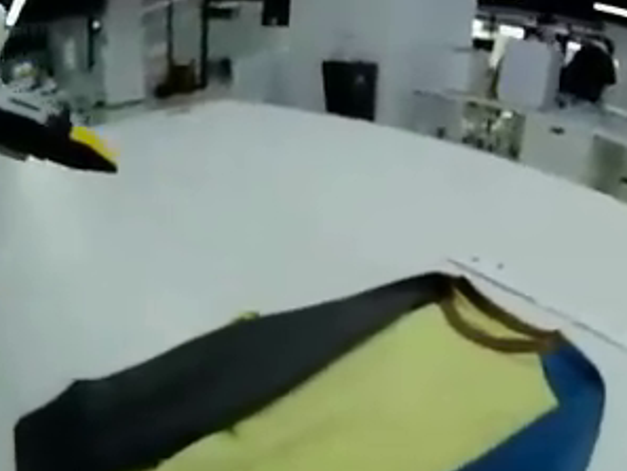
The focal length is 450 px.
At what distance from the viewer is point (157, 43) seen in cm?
666.1

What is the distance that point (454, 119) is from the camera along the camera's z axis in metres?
3.204

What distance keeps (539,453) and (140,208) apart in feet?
2.329

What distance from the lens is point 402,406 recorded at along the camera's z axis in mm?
328

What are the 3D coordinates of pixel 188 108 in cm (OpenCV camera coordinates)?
(-53.9, -55.8, 183.1)

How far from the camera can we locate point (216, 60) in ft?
22.579

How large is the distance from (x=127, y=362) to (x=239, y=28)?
7.484m

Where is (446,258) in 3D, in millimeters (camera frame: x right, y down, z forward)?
(173, 28, 567)

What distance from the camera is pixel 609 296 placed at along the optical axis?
1.583ft

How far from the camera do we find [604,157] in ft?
7.161

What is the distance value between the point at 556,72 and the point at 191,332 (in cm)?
260.9

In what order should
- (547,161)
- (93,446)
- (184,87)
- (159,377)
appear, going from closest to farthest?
(93,446), (159,377), (547,161), (184,87)

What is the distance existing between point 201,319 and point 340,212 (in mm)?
325

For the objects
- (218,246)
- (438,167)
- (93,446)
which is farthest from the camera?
(438,167)

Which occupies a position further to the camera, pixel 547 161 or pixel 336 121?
pixel 547 161

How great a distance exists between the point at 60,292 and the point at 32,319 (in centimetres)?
5.9

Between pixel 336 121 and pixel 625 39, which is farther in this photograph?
pixel 625 39

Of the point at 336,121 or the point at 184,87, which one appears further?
the point at 184,87

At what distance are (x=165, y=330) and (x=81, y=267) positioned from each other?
0.226 metres

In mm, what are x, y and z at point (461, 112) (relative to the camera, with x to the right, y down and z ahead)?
(1077, -972, 3205)

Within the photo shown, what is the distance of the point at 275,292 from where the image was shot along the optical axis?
49.5 cm

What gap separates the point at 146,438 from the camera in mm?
284

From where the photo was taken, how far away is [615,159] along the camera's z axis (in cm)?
236.3
